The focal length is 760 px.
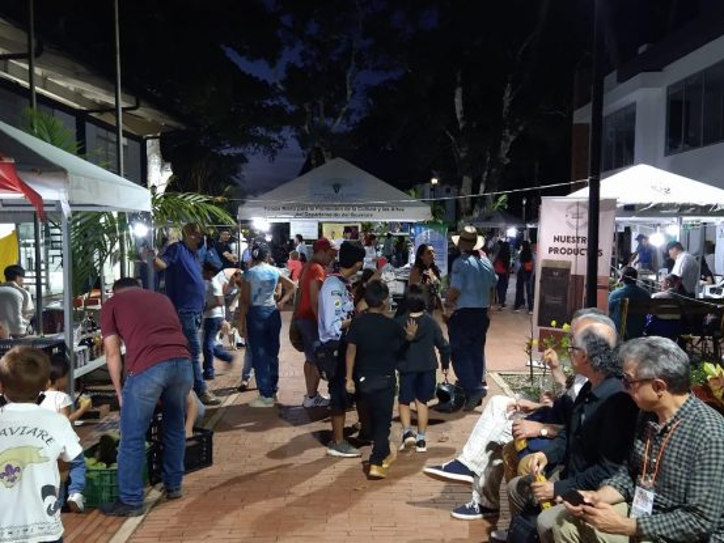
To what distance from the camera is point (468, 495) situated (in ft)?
18.8

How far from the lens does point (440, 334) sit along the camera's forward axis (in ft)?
22.7

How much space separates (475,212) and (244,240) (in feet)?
32.0

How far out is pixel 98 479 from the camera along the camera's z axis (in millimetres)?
5383

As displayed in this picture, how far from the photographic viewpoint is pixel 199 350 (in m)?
8.47

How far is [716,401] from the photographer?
4241 mm

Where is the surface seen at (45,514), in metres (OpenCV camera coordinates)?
(-1.40, 1.07, 3.34)

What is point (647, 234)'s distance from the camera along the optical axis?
23617 millimetres

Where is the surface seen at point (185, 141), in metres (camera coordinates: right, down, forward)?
(-6.82, -5.01, 29.20)

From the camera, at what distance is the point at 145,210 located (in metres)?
7.94

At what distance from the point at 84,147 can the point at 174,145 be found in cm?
1093

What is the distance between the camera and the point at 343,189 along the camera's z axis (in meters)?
11.7

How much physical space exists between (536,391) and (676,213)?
3.16m

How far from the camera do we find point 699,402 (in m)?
3.24

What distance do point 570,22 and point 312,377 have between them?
2573 cm

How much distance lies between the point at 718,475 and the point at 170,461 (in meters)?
3.82

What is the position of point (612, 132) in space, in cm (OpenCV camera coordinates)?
(891, -495, 2688)

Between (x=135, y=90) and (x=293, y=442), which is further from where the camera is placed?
(x=135, y=90)

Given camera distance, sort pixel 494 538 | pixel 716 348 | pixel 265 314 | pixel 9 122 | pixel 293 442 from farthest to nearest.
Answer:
pixel 9 122 → pixel 716 348 → pixel 265 314 → pixel 293 442 → pixel 494 538

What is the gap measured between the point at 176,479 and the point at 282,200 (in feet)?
21.7

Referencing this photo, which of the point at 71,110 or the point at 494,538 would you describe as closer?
the point at 494,538

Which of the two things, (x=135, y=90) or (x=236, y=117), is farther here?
(x=236, y=117)

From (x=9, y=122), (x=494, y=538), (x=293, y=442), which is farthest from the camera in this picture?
(x=9, y=122)
